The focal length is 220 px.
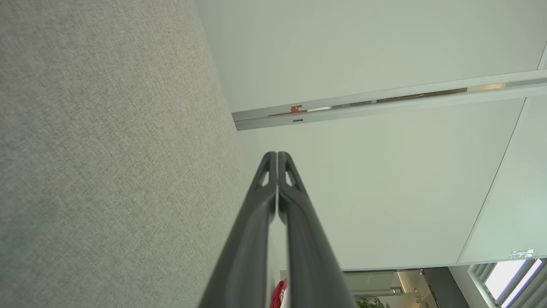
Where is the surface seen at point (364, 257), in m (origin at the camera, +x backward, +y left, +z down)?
(-1.117, -0.467, 0.532)

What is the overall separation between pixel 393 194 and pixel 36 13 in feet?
3.393

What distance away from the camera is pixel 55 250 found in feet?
0.398

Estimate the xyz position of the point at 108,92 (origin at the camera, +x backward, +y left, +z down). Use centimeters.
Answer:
(-16.0, 12.9, -4.8)

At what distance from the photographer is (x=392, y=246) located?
1040 mm

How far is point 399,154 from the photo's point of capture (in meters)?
0.792

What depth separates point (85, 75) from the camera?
144 mm

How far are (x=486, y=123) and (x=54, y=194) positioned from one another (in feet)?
3.375

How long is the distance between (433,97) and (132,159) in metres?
0.814

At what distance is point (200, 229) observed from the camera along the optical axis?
0.269m

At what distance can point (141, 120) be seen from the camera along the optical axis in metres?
0.191

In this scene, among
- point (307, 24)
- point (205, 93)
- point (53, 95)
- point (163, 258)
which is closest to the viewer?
point (53, 95)

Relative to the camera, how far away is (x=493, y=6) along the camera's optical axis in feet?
1.728

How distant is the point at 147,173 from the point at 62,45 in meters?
0.112

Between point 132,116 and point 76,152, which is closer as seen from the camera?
point 76,152

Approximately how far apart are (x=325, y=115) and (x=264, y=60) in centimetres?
27.5

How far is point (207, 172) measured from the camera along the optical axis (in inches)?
11.81

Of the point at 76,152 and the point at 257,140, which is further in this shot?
the point at 257,140

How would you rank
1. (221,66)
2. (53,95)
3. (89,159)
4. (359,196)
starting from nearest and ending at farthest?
1. (53,95)
2. (89,159)
3. (221,66)
4. (359,196)

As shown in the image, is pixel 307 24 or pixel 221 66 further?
pixel 221 66

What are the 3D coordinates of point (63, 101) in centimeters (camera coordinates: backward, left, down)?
(-12.9, 13.5, -3.4)

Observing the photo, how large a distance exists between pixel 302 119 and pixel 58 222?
69.6 centimetres

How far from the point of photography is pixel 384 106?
701 mm
